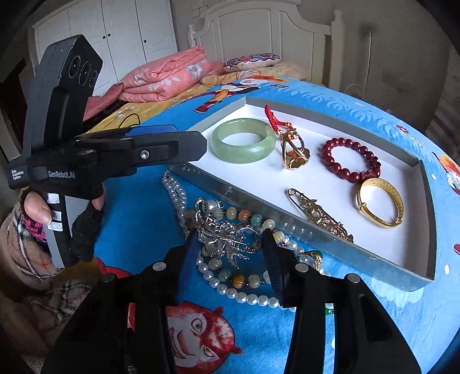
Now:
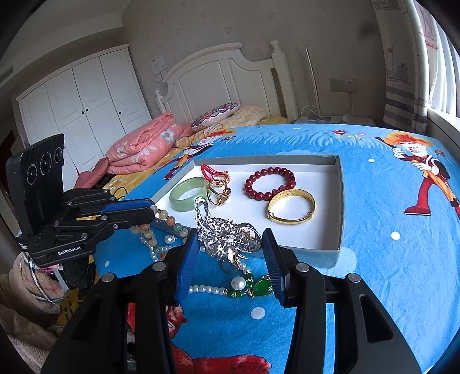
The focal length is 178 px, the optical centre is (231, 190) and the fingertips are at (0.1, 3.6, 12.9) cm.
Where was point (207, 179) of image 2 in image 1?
[272, 126]
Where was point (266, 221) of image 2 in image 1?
[352, 211]
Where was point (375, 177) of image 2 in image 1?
[438, 198]
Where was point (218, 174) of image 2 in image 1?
[280, 124]
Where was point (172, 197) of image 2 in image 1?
[216, 136]
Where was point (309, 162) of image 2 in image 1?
[390, 151]
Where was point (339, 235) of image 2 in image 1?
[428, 260]
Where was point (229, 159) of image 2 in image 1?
[297, 109]
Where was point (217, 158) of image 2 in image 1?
[280, 103]
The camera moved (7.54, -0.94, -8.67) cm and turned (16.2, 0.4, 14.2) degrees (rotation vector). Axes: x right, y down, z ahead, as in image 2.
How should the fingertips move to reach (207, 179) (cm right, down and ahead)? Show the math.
Same point in image 1: (272, 126)
Lens distortion: small
Corrected for the turn = (272, 126) rotated by (-16.2, -0.4, -14.2) degrees = (258, 171)
Shift in x = 258 - 207 = 51 px
Pixels from centre = 258 - 231 = 27 px
Depth = (focal length × move right - pixels from centre × move ahead) / shift = (178 × 7.54 - 27 × (-8.67)) / 51 = (1342.12 - (-234.09)) / 51 = 1576.21 / 51 = 30.9 cm
Right of the camera = (x - centre x) × depth / focal length = (207 - 231) × 30.9 / 178 = -4.2 cm
Down from the camera = (y - centre y) × depth / focal length = (179 - 190) × 30.9 / 178 = -1.9 cm
From the fingertips = (right, down, depth) - fingertips = (-4.2, -1.9, 30.9) - (0.1, 3.6, 12.9) = (-4.3, -5.5, 18.0) cm
If I closed now, would that point be between the fingertips? no
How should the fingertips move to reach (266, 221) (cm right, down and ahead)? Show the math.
Same point in image 1: (352, 211)
Lens distortion: too large to triangulate
Depth by eye ≈ 21.5 cm
Right of the camera = (x - centre x) × depth / focal length = (266 - 231) × 21.5 / 178 = 4.2 cm
Down from the camera = (y - centre y) × depth / focal length = (221 - 190) × 21.5 / 178 = 3.7 cm
From the fingertips = (right, down, depth) - fingertips = (4.2, 3.7, 21.5) - (0.1, 3.6, 12.9) = (4.1, 0.1, 8.6) cm
If I closed now, would that point be between the fingertips? no
